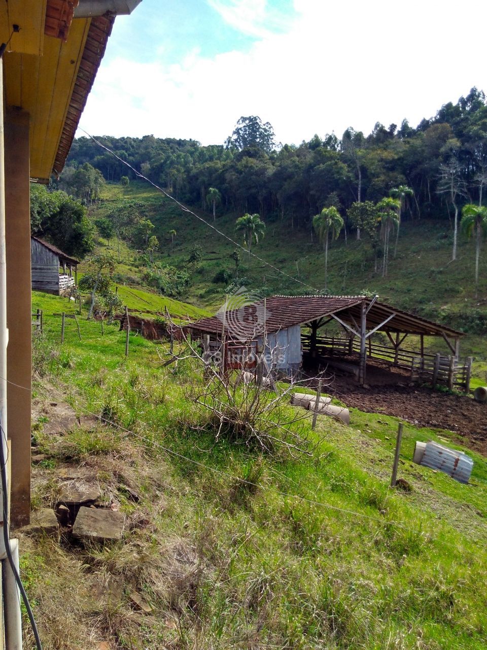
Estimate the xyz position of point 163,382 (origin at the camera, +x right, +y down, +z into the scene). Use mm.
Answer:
(-1492, 1066, 8633)

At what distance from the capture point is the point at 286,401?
8477 mm

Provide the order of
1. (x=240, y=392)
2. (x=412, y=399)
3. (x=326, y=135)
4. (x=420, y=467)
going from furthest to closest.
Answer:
(x=326, y=135) → (x=412, y=399) → (x=420, y=467) → (x=240, y=392)

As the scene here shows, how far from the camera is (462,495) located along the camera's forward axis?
334 inches

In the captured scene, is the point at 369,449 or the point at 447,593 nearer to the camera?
the point at 447,593

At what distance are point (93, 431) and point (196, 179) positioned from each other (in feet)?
231

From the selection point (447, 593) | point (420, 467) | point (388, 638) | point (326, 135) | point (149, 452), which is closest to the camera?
point (388, 638)

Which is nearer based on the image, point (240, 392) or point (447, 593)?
point (447, 593)

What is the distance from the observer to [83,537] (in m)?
3.86

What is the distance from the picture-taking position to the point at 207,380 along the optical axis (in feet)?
26.0

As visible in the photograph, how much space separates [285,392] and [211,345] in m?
7.44

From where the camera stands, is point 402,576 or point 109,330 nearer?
point 402,576

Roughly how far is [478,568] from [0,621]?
5141mm

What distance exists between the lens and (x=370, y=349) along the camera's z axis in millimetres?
22531

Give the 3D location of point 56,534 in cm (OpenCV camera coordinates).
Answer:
(-155, 174, 383)

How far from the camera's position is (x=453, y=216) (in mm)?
46781

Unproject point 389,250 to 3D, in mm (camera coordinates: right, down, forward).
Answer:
(13791, -7003, 43562)

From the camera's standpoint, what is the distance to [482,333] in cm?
2906

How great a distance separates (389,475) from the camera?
26.6 feet

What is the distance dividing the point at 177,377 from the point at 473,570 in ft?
20.9

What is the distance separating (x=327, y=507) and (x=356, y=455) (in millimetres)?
3212

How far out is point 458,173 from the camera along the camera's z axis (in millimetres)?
47562

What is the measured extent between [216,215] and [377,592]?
214ft
